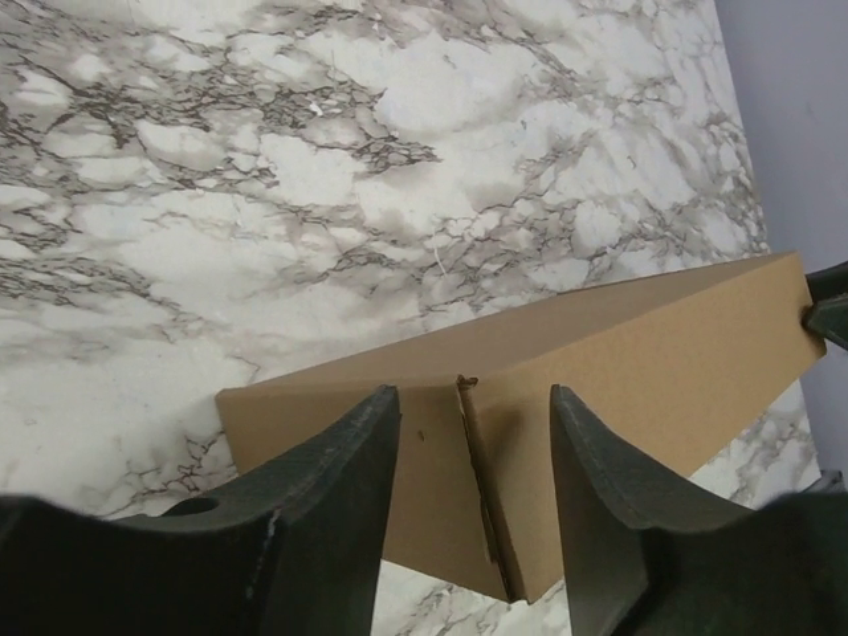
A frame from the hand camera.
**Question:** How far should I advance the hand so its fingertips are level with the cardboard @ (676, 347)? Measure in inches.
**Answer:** about 1.9 in

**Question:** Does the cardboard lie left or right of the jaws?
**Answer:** right

